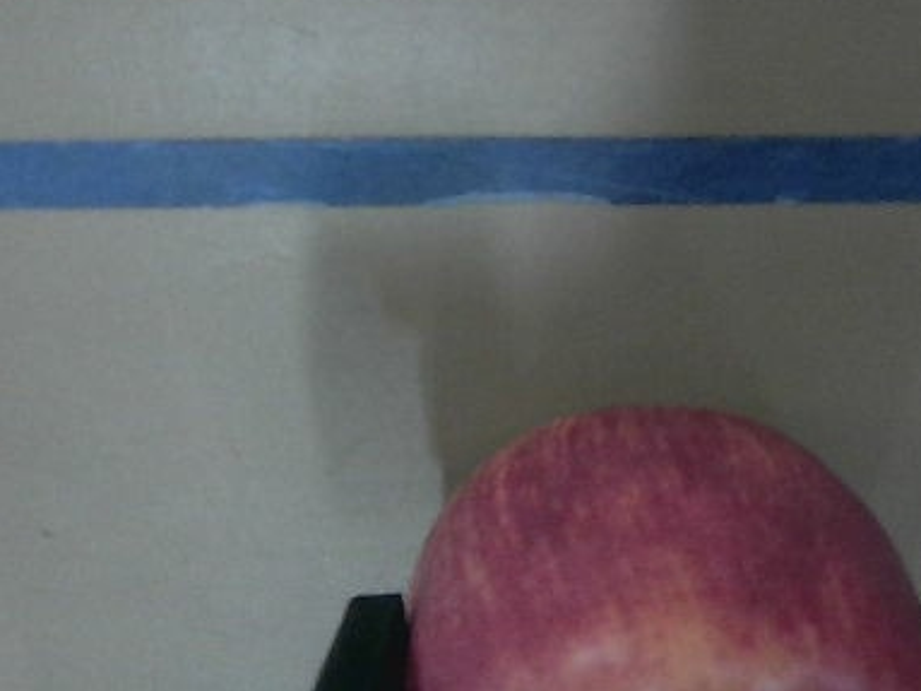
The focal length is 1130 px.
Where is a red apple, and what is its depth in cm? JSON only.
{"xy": [664, 617], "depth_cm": 12.8}
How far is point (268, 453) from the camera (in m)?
0.187
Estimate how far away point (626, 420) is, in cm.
15.7
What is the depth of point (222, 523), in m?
0.191
